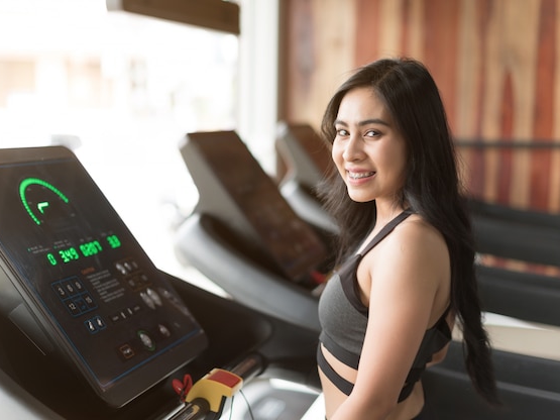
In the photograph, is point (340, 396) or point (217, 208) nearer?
point (340, 396)

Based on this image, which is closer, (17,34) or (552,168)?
(17,34)

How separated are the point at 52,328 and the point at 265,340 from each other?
27.1 inches

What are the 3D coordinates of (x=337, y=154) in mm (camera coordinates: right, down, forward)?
(118, -112, 1381)

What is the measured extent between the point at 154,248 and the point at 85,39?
153 cm

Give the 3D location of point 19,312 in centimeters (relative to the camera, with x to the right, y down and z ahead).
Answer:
(-49, 19, 126)

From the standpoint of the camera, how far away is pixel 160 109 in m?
3.74

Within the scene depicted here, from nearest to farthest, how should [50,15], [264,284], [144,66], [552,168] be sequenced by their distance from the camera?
[264,284], [50,15], [144,66], [552,168]

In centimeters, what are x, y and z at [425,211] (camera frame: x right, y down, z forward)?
(28, 0, 130)

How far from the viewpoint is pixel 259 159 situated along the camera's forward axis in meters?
4.70

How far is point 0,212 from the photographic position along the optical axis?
1.31 meters

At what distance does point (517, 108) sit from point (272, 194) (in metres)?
2.42

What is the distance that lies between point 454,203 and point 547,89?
135 inches

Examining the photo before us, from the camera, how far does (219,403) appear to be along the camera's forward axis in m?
1.39

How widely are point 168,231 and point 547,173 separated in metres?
2.51

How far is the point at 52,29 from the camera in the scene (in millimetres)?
2657

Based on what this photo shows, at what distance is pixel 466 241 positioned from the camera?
1355 mm

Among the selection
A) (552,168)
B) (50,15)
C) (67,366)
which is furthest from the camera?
(552,168)

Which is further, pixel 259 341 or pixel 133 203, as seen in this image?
pixel 133 203

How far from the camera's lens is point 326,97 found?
15.7 feet

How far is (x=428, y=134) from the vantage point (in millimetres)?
1292

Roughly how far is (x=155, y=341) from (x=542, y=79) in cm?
371

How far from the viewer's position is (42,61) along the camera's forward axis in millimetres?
2663
